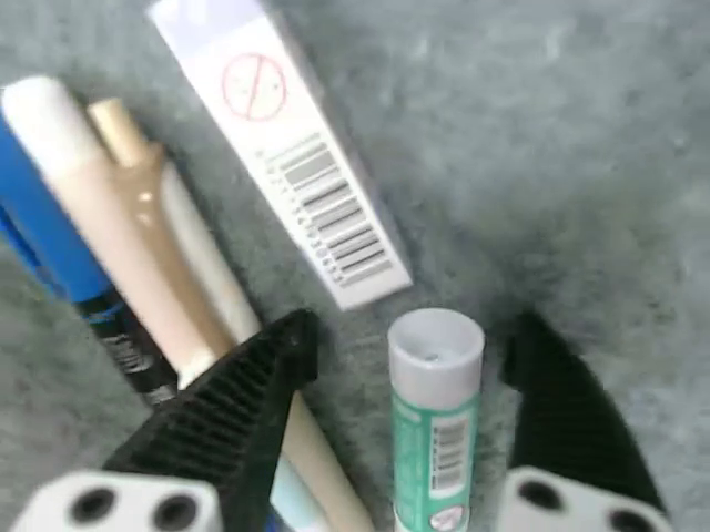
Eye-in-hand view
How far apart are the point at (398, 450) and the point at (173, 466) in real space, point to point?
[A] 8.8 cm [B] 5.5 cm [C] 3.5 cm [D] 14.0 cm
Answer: B
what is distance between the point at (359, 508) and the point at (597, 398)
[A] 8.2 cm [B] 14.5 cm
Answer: A
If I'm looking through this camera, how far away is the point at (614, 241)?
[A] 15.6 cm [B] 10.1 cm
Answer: B
